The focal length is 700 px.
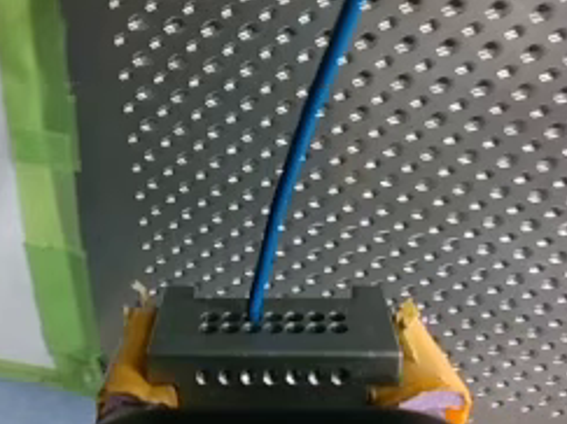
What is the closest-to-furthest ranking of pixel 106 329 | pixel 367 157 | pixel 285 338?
pixel 285 338
pixel 367 157
pixel 106 329

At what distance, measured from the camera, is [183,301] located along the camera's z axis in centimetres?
12.5

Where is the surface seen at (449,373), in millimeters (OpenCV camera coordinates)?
(27, 27, 116)

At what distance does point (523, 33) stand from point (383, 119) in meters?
0.080

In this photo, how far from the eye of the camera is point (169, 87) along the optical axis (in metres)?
0.390

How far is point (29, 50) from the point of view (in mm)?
391

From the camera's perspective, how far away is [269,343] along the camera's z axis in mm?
113

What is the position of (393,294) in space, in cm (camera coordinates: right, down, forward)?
(7.0, 5.3, 44.9)

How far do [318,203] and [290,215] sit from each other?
1.9cm

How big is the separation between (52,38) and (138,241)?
13.9cm

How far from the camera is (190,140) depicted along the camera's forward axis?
0.408 metres

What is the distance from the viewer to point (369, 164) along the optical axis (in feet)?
1.314

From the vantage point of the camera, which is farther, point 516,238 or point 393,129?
point 516,238

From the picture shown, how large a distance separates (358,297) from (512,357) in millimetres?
370

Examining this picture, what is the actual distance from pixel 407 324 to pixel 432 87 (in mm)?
263

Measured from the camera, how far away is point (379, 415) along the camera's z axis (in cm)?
8.2

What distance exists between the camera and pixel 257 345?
0.370ft

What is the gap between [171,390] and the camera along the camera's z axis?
11.3 centimetres

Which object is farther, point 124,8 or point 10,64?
point 10,64

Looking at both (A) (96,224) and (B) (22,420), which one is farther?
(B) (22,420)

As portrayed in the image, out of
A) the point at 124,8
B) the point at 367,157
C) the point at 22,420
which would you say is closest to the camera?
the point at 124,8

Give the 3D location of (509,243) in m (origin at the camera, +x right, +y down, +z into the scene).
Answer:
(0.131, 0.018, 0.413)

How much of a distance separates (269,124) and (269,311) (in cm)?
28.1
